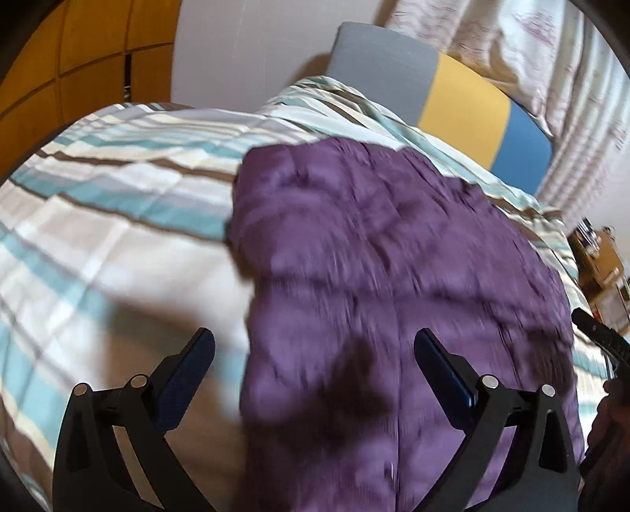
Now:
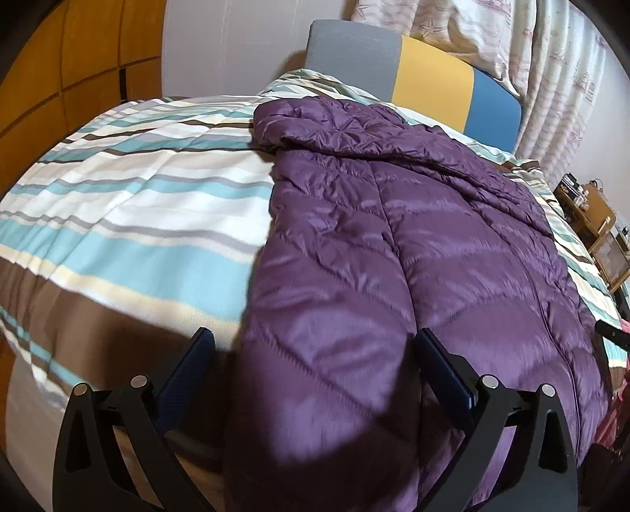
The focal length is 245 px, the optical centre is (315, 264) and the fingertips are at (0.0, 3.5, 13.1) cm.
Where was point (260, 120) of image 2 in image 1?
[243, 196]
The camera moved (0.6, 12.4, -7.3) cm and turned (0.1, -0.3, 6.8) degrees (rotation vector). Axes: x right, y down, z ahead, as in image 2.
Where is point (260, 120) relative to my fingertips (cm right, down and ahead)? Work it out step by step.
Same point in image 1: (243, 196)
Lens distortion: too large to triangulate
Depth ≈ 25.3 cm
Right of the camera ≈ -6.7 cm
Down from the camera ≈ -17.4 cm
Offset = (right, down, depth) - fingertips = (-6.7, -17.4, 25.3) - (0.0, 3.5, 13.1) = (-6.7, -20.9, 12.2) cm
Between the fingers? no
